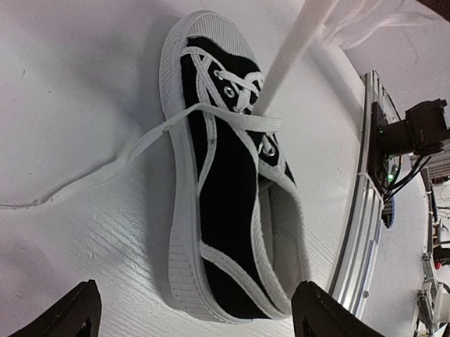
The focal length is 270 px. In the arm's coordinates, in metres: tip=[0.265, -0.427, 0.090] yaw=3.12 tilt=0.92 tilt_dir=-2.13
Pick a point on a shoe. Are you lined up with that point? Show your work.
Shoe: pixel (239, 260)
Spot straight below the gripper: (129, 273)
Gap right in the picture ≈ 0.032 m
Gap up in the picture ≈ 0.013 m
Picture right, in the arm's axes = (cos(yaw), sin(yaw)) = (cos(3.12), sin(3.12)) = (-1.000, 0.022)
Picture up, in the arm's axes = (-sin(yaw), cos(yaw)) = (-0.022, -1.000)
Move = gap right · picture right + gap up · picture up = 0.032 · (-1.000, 0.022) + 0.013 · (-0.022, -1.000) = (-0.032, -0.012) m
Goal = tip + move = (0.265, -0.427) + (-0.032, -0.012) = (0.233, -0.439) m
Distance to move = √((-0.032)² + (-0.012)²) = 0.034 m
Lined up (within 0.02 m)? 0.034 ≥ 0.02, so no
